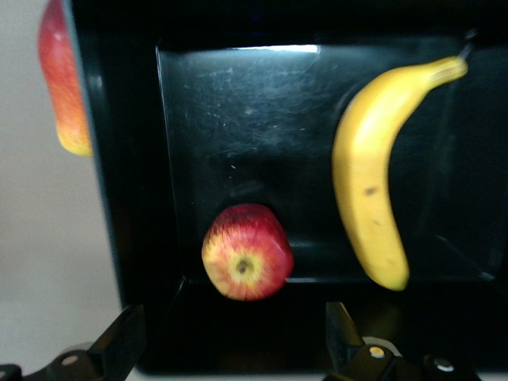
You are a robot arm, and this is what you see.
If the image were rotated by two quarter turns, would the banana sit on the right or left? left
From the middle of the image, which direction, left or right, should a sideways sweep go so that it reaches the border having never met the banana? left
